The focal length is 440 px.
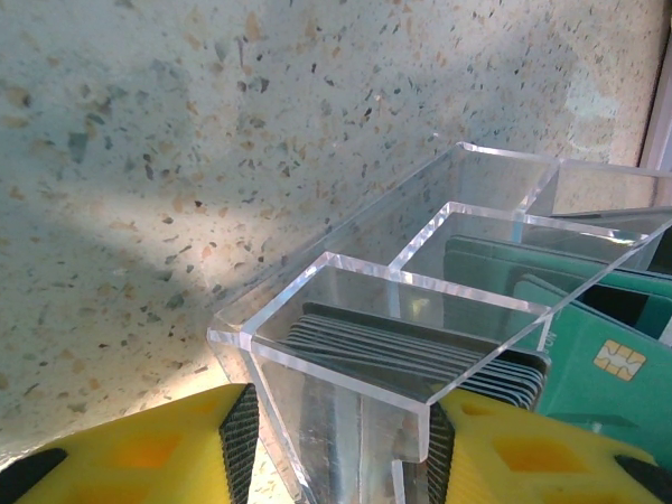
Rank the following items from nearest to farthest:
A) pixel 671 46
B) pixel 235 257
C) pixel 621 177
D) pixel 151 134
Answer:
pixel 151 134 → pixel 235 257 → pixel 621 177 → pixel 671 46

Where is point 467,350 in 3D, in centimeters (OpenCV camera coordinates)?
(2.6, 1.9, 8.7)

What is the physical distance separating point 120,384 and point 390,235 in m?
0.072

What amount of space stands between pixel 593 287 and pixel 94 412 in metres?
0.115

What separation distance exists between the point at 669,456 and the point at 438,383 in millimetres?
71

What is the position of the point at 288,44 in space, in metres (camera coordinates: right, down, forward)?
(-0.009, -0.039, 0.080)

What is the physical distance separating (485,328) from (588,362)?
3.8 centimetres

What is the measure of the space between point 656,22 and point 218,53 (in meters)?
0.251

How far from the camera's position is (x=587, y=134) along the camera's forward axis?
0.720 feet

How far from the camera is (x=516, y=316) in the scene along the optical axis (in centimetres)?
9.1

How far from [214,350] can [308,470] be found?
0.037 metres

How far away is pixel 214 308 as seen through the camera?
9.5cm

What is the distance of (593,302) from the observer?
0.353 feet

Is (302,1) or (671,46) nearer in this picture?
(302,1)

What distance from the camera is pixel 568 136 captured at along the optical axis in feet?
0.660

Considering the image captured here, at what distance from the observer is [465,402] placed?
79mm

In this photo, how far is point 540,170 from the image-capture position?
0.129 meters

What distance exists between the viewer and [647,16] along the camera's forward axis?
0.208 meters

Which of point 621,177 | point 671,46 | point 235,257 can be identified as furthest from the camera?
point 671,46

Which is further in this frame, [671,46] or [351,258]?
[671,46]

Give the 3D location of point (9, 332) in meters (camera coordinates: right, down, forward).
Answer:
(-0.051, 0.013, 0.067)

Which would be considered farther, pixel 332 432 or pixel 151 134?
pixel 332 432

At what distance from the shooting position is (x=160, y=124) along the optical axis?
0.070 m
